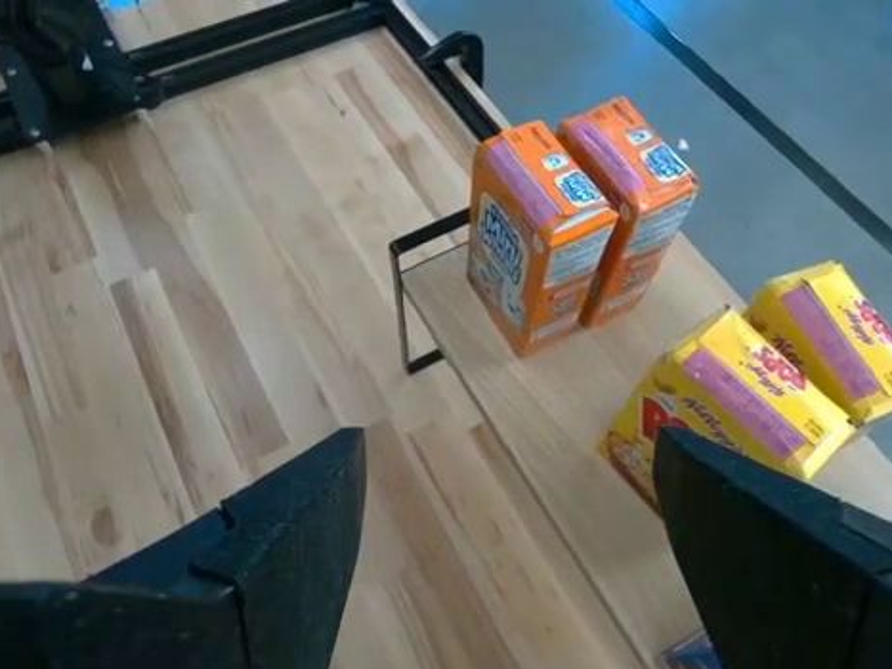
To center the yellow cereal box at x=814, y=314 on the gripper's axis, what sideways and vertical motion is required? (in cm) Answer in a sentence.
The sideways and vertical offset from the gripper's axis to the yellow cereal box at x=814, y=314 is 14.6 cm right and 2.7 cm down.

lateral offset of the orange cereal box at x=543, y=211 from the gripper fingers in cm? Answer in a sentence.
The arm's lateral step to align the jaws with the orange cereal box at x=543, y=211 is 2.9 cm right.

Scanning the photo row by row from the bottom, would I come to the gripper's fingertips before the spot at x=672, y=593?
No.

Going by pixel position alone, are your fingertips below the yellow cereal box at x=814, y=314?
Yes.

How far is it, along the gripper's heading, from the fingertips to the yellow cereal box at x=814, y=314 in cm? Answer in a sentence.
Counting only the direction the gripper points, the yellow cereal box at x=814, y=314 is ahead of the jaw tips by 16.4 cm.

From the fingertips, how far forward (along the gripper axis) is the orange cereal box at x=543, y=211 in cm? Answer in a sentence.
Looking down the gripper's axis, the fingertips are behind the orange cereal box at x=543, y=211 by 20.3 cm.

